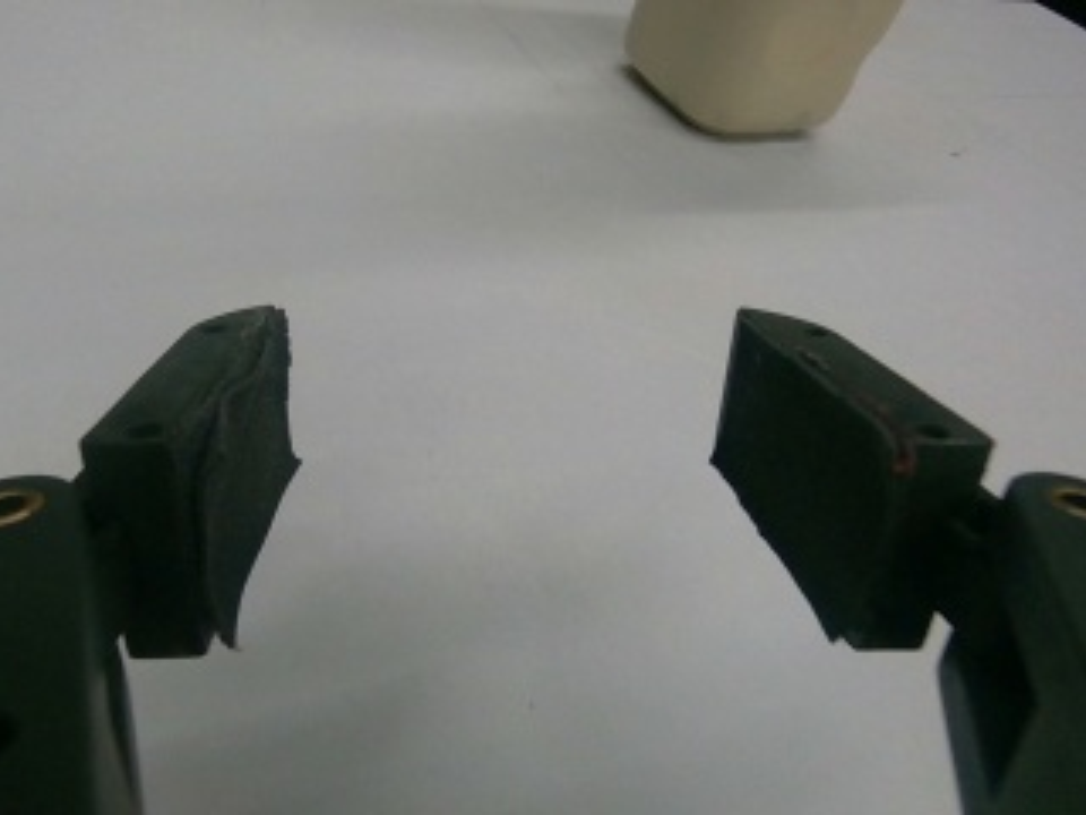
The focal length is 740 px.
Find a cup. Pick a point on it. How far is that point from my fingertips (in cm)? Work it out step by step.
Where the fingertips would meet: at (501, 376), depth ≈ 10.8 cm
Cup: at (761, 59), depth ≈ 27.7 cm
Ahead = object depth − fingertip depth = 27.7 − 10.8 = 16.9 cm
Right of the fingertips ≈ 10.6 cm
Down from the fingertips ≈ -12.8 cm
Distance = √(ahead² + right² + down²) = √(16.9² + 10.6² + (-12.8)²) = 23.7 cm
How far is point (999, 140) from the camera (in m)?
0.38
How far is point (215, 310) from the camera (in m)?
0.18
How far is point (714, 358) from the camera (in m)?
0.21
